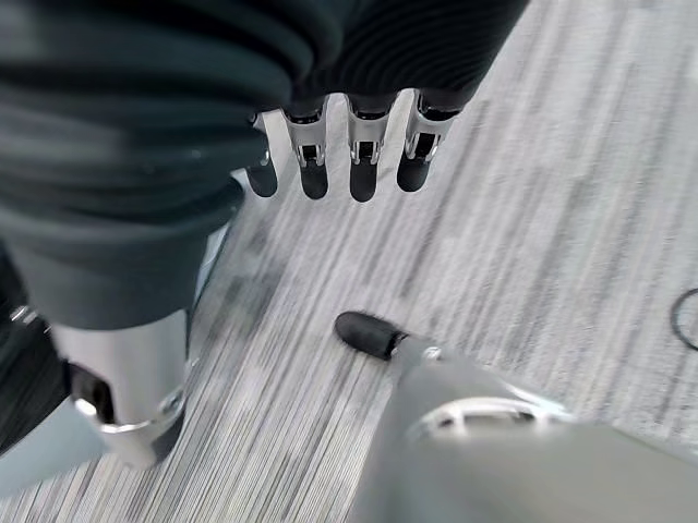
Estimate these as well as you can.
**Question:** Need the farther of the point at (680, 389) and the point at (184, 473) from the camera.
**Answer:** the point at (184, 473)

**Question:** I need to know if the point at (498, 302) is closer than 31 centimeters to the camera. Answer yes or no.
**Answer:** no

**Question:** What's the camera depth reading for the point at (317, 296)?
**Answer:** 57.7 centimeters

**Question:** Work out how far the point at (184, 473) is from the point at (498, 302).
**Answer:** 58.1 centimeters

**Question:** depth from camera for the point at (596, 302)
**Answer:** 50.4 centimeters

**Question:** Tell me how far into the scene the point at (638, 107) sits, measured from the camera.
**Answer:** 51.4 centimeters

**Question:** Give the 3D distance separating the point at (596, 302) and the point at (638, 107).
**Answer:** 30.5 centimeters

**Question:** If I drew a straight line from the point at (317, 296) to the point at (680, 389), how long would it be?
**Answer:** 52.9 centimeters

